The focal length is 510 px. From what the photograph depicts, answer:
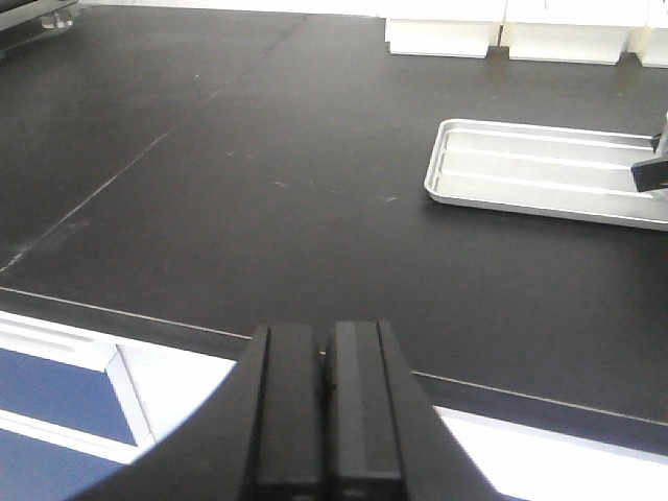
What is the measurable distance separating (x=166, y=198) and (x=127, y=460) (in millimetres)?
269

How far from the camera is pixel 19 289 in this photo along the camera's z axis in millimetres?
343

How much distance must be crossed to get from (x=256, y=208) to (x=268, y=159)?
8.1 centimetres

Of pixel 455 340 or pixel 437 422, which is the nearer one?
pixel 437 422

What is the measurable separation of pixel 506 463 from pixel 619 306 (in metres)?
0.114

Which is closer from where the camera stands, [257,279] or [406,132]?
[257,279]

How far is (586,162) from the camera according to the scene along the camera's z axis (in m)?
0.440

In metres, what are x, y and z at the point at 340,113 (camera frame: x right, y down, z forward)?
(0.020, -0.126, 0.550)

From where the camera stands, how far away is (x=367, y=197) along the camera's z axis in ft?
1.353

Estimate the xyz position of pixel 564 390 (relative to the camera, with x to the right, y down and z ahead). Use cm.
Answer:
(12.2, 8.1, 26.1)

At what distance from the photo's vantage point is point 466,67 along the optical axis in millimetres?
652

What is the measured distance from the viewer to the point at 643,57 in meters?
0.619

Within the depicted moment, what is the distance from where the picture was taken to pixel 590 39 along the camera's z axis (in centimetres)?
61.6

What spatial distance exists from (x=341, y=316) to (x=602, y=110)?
1.299 feet

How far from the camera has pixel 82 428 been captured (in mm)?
486

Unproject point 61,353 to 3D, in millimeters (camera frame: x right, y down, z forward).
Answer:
(-210, 99, 415)

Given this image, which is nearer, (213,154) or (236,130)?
(213,154)

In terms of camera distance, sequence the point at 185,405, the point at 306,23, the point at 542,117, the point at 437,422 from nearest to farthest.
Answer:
1. the point at 437,422
2. the point at 185,405
3. the point at 542,117
4. the point at 306,23

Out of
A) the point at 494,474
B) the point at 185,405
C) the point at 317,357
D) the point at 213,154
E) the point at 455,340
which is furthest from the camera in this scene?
the point at 213,154

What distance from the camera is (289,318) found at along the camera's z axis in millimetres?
309

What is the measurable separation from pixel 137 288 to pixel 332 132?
0.853 feet

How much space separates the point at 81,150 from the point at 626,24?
606 millimetres

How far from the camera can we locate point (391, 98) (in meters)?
0.577
